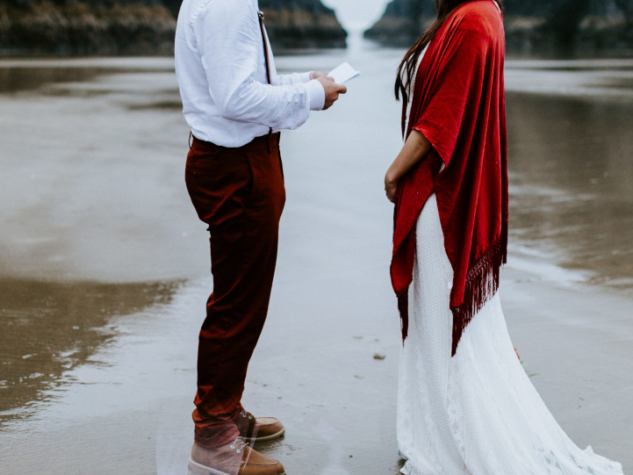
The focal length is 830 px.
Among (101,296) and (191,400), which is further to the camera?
(101,296)

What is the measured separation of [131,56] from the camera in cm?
4024

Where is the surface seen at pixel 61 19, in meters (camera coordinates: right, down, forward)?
(-14.12, -12.06, 45.73)

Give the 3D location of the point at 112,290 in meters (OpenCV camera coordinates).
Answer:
(-1.20, 0.31, 4.87)

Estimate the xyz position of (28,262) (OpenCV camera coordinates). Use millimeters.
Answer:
(-1869, 160, 5336)

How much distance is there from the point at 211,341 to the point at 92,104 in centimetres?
1265

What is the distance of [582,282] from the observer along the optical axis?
5085 mm

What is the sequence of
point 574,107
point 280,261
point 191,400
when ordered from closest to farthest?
point 191,400, point 280,261, point 574,107

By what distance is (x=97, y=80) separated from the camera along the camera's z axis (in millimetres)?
21592

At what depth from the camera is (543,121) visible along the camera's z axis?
13.0 meters

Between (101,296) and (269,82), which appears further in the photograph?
(101,296)

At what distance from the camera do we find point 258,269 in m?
2.73

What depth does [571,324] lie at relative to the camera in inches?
172

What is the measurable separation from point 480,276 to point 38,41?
4552 centimetres

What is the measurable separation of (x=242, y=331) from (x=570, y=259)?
11.2 ft

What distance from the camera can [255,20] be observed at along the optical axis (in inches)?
99.8

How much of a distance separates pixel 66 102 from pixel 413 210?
13383 millimetres

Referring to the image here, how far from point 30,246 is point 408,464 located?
12.4 feet

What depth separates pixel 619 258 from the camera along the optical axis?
220 inches

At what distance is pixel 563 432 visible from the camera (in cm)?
277

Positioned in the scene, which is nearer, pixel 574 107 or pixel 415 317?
pixel 415 317

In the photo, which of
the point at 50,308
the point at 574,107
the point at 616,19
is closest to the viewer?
the point at 50,308

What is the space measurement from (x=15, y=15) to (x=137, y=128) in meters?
37.2
